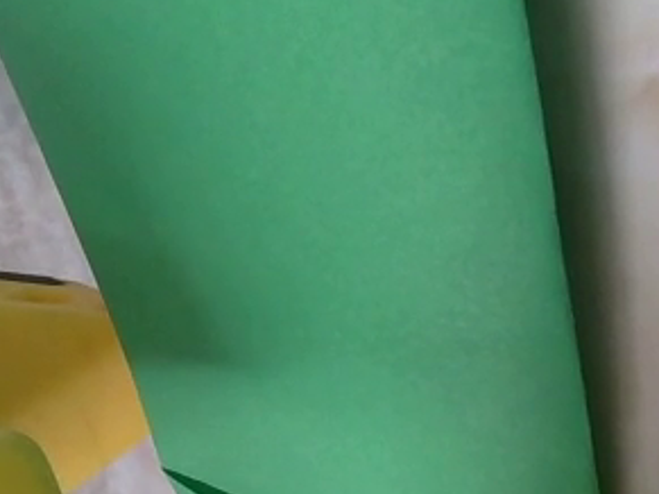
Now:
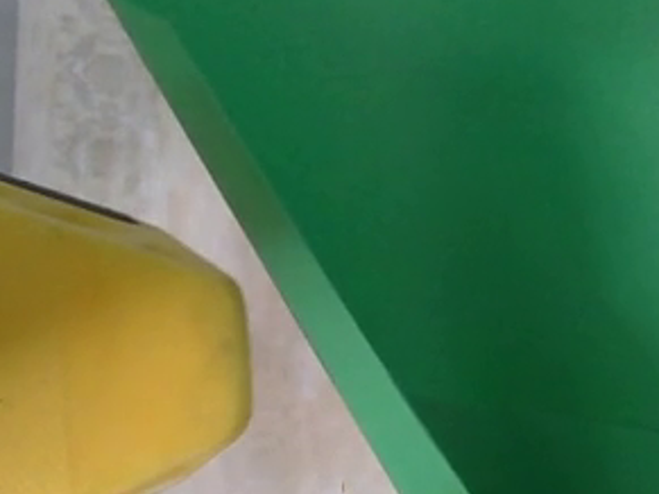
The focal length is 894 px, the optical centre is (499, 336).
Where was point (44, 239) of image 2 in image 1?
moved
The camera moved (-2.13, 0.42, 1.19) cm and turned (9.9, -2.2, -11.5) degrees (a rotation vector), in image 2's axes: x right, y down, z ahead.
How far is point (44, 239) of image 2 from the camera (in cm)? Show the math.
Match in image 1: it moved, so can't triangulate
Depth ~ 8.0 cm
